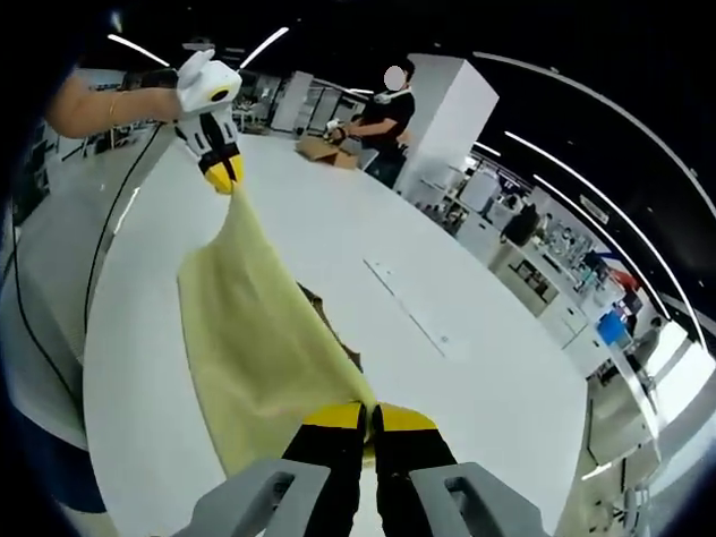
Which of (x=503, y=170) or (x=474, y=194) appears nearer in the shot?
(x=474, y=194)

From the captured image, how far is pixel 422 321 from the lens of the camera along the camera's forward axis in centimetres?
45.2

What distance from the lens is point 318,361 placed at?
0.445ft

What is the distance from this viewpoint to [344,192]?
93.3 cm

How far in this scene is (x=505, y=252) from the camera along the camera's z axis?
216.0 cm

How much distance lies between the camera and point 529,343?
1.812 ft

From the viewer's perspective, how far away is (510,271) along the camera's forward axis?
382.5 centimetres

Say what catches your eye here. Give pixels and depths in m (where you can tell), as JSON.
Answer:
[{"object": "standing person", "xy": [384, 116], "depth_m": 1.320}, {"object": "garment", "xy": [260, 337]}, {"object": "template", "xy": [352, 357]}, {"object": "box", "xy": [322, 150], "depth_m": 1.229}]

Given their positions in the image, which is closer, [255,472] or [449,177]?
[255,472]

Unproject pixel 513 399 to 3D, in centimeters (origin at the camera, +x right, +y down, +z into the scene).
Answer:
(31.5, 25.7, 35.5)

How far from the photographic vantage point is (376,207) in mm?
917

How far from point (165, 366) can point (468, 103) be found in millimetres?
3382

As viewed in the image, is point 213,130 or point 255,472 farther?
point 213,130

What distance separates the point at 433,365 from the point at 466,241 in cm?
206.6

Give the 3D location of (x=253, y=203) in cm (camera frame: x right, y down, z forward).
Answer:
(-28.0, -17.9, 58.6)

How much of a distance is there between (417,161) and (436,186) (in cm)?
42.7

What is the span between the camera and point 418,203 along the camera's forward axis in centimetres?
288.1

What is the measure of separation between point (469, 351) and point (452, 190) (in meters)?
2.314
